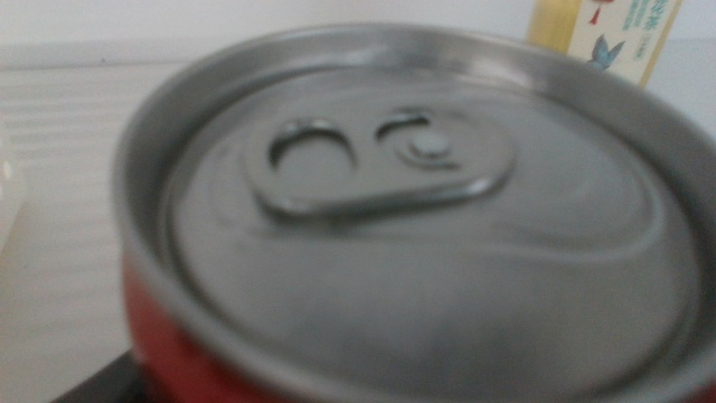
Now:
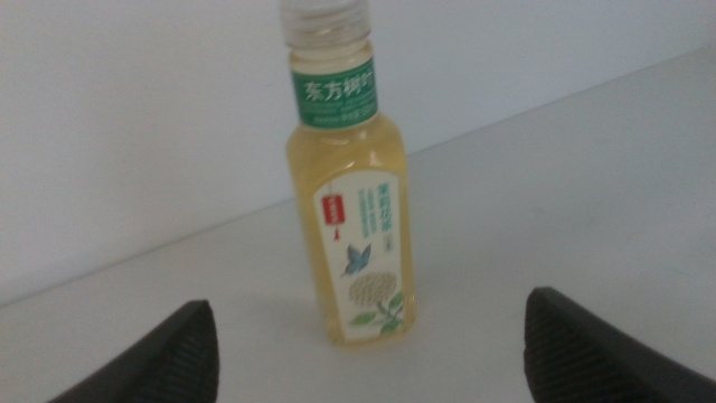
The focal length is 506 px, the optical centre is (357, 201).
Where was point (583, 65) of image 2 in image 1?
out of view
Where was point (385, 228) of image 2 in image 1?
[648, 26]
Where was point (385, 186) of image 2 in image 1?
out of view
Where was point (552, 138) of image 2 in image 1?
out of view
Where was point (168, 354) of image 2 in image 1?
on the gripper
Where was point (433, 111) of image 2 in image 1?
out of view
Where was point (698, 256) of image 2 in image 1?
out of view
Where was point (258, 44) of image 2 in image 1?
out of view
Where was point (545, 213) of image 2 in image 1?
out of view
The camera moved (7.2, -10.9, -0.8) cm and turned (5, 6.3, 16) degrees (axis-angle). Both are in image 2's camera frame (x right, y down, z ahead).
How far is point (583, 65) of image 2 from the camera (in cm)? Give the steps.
Same point in image 1: out of view, so can't triangulate
Depth ≈ 53.9 cm
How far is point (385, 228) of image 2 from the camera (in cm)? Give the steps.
Same point in image 1: (648, 26)
Lens distortion: small
Without the rotation = (648, 26) rotated by (-5, -6.3, -16) degrees = (524, 21)
Disparity in y = 21 − 228 = -207 px
Pixels from centre = 21 − 201 = -180 px
Depth = (focal length × move down − pixels from centre × move ahead) ÷ disparity = (506 × (-10.9) − (-180) × (-0.8)) ÷ (-207) = (-5515.4 − 144) ÷ (-207) = -5659.4 ÷ (-207) = 27.3 cm
